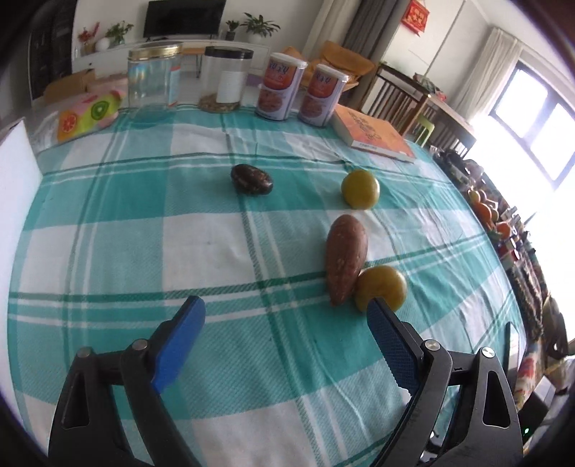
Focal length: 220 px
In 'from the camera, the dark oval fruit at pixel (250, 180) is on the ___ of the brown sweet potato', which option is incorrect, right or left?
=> Right.
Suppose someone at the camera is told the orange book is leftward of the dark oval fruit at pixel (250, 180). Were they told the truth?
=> No.
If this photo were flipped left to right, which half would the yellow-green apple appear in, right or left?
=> Left.
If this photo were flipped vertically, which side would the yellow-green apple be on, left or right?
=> Right.
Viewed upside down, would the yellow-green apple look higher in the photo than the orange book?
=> Yes.
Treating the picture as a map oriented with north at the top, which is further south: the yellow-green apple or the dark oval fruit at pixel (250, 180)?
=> The yellow-green apple.
